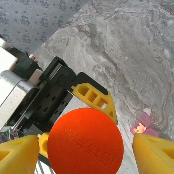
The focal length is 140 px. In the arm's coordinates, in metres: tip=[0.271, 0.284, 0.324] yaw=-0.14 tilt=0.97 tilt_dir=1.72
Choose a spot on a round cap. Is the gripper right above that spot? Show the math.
Round cap: pixel (85, 143)
Going straight down, the gripper lands at: (85, 140)
Offset right in the image: about 0.001 m
Offset up in the image: about -0.003 m
Image right, in the arm's axes = (cos(yaw), sin(yaw)) = (cos(-0.14), sin(-0.14)) = (0.990, -0.140)
Image up, in the arm's axes = (-sin(yaw), cos(yaw)) = (0.140, 0.990)
Move = offset right * image right + offset up * image up = 0.001 * (0.990, -0.140) + (-0.003) * (0.140, 0.990) = (0.001, -0.003) m
Target = tip + move = (0.271, 0.284) + (0.001, -0.003) = (0.272, 0.281) m
Length of the move = sqrt(0.001^2 + (-0.003)^2) = 0.003 m
Lined up (within 0.02 m)? 0.003 < 0.02, so yes
